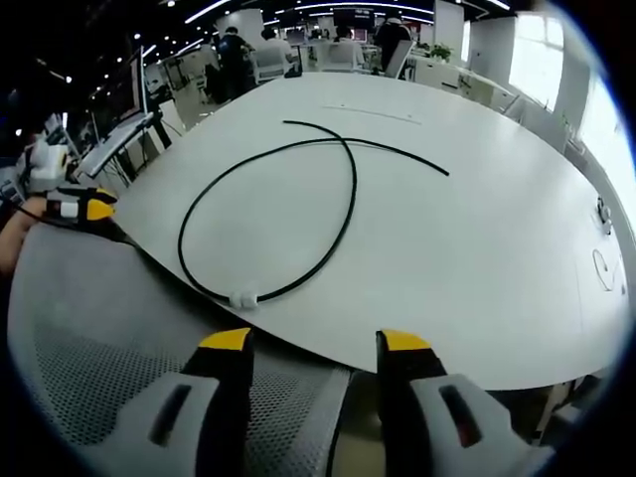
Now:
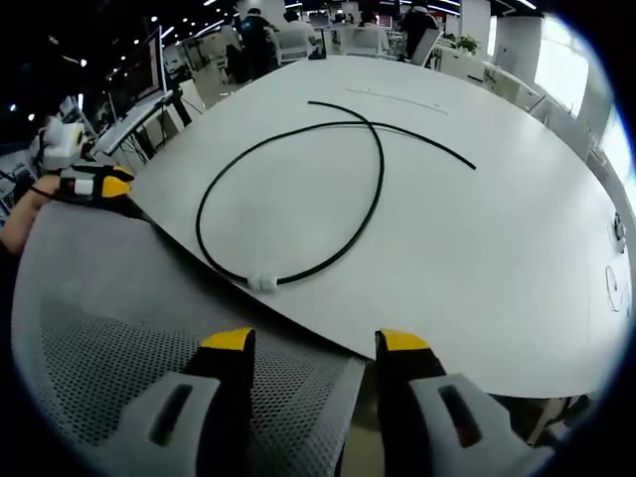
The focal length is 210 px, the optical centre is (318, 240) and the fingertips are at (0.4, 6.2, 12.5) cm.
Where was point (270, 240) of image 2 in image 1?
[249, 260]
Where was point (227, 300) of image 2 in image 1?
[210, 320]
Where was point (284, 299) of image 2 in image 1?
[265, 316]
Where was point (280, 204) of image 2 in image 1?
[258, 223]
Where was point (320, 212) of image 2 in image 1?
[296, 229]
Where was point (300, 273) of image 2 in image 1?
[279, 290]
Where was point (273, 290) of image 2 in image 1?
[253, 308]
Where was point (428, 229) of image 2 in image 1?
[404, 238]
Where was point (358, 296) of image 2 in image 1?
[337, 308]
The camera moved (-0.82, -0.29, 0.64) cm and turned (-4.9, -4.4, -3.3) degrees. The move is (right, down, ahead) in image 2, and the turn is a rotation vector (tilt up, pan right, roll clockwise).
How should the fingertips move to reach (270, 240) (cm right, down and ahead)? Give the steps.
In image 1: (249, 260)
Lens distortion: small
With the camera's turn undone = (249, 260) rotated by (4.9, 4.4, 3.3) degrees = (266, 238)
Parallax in x = 266 − 270 = -4 px, too small to triangulate
Depth ≈ 25.7 cm
Right of the camera = (x − centre x) × depth / focal length = (270 − 318) × 25.7 / 210 = -5.9 cm
Down from the camera = (y − centre y) × depth / focal length = (240 − 240) × 25.7 / 210 = 0.0 cm
From the fingertips = (right, down, depth) − fingertips = (-5.9, 0.0, 25.7) − (0.4, 6.2, 12.5) = (-6.3, -6.2, 13.2) cm
Between the fingers? no
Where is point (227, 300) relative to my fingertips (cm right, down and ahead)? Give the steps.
In image 1: (210, 320)
Lens distortion: too large to triangulate
Depth ≈ 23.5 cm
Right of the camera ≈ -11.3 cm
Down from the camera ≈ 7.4 cm
From the fingertips = (right, down, depth) − fingertips = (-11.3, 7.4, 23.5) − (0.4, 6.2, 12.5) = (-11.7, 1.2, 11.0) cm
Between the fingers? no
